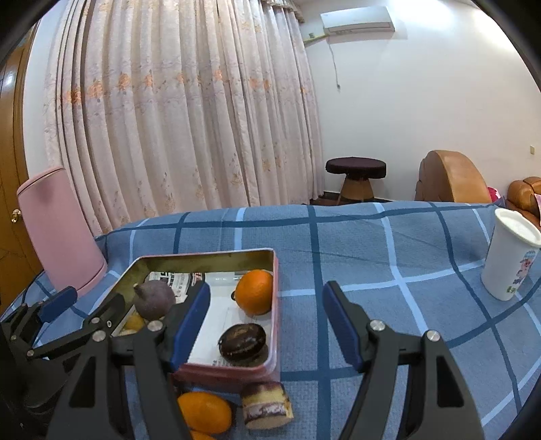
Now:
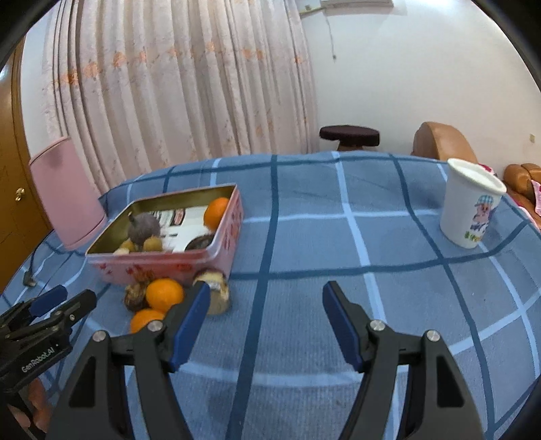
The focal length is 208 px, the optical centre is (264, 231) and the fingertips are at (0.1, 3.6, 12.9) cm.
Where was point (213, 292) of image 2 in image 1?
[277, 416]
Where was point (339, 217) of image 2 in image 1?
[391, 285]
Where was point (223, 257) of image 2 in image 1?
[277, 362]
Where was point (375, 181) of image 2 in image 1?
[421, 238]
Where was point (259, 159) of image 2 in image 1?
[293, 212]
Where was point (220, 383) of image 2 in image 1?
out of view
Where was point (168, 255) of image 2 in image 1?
[206, 368]
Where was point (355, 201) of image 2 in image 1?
[403, 263]
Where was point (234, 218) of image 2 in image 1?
[277, 298]
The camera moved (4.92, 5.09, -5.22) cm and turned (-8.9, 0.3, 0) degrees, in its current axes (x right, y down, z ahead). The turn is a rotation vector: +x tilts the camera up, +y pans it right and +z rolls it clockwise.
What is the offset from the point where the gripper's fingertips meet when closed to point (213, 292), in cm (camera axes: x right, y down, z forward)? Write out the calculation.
Same point in image 1: (277, 416)
Lens distortion: too large to triangulate
Estimated depth ≈ 16.2 cm
Right of the camera ≈ -4.2 cm
Down from the camera ≈ 5.0 cm
From the fingertips = (right, down, depth) − fingertips = (-4.2, 5.0, 16.2) − (0.1, 3.6, 12.9) = (-4.3, 1.4, 3.3) cm
Between the fingers? no
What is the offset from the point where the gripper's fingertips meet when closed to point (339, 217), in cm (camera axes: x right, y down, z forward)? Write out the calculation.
Same point in image 1: (391, 285)
Lens distortion: too large to triangulate
Estimated depth ≈ 26.8 cm
Right of the camera ≈ 10.2 cm
Down from the camera ≈ -1.9 cm
From the fingertips = (right, down, depth) − fingertips = (10.2, -1.9, 26.8) − (0.1, 3.6, 12.9) = (10.1, -5.5, 13.9) cm
Between the fingers? no
